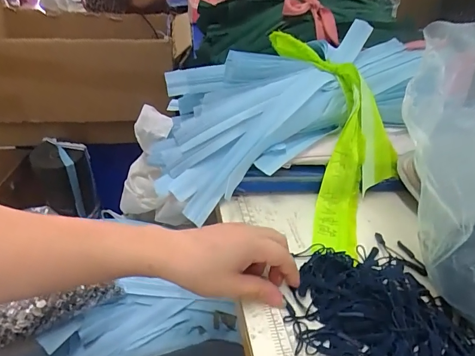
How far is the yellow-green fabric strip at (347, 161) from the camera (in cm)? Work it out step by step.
Endpoints: (310, 46), (355, 258)
True span ≈ 30.8 cm
Apparent span = √((355 − 310)² + (258 − 46)²) = 217 px
Focal length ≈ 360 px
Distance from the camera = focal length × true span / apparent span = 360 × 30.8 / 217 = 51.1 cm
